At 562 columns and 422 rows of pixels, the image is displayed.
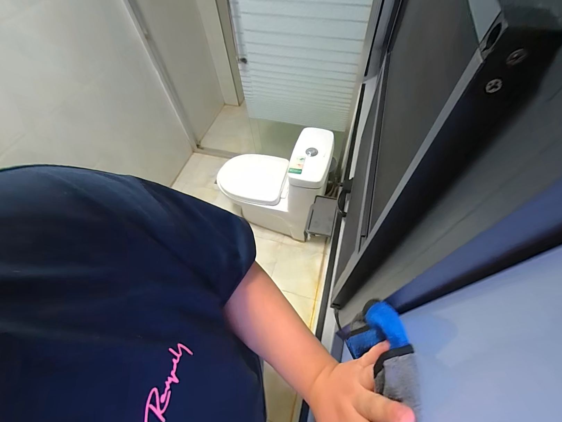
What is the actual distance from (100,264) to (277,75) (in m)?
1.51

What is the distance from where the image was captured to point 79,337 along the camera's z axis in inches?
6.45

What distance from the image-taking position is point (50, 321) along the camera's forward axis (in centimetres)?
15.6

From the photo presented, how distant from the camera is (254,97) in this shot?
1630mm

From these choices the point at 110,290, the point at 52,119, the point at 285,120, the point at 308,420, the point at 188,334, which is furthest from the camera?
the point at 285,120

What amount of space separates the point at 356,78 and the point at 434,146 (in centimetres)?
126.8

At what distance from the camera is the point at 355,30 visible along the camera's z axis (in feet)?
3.83

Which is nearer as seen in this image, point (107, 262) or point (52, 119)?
point (107, 262)

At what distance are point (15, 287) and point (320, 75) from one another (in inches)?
59.10

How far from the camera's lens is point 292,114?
1.61m

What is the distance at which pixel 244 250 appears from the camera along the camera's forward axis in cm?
39.0

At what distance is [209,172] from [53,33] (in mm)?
1303

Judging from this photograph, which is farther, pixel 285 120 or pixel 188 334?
pixel 285 120

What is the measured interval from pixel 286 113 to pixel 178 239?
154.8cm

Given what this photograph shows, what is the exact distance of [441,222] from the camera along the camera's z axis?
0.20 m

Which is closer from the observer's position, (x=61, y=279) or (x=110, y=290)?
(x=61, y=279)

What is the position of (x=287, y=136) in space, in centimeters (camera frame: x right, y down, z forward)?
(4.8, -55.8, 180.4)

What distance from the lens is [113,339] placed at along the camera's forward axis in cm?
17.9

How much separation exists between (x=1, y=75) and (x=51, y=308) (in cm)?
154.0

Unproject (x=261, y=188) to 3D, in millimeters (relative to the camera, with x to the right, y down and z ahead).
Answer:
(-125, -141, 1536)

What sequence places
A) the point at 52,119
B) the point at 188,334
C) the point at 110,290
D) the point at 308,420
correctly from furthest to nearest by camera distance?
the point at 52,119 → the point at 308,420 → the point at 188,334 → the point at 110,290

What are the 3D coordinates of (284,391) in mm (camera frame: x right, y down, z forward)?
(16, 893, 1190)

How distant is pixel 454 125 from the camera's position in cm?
15.1
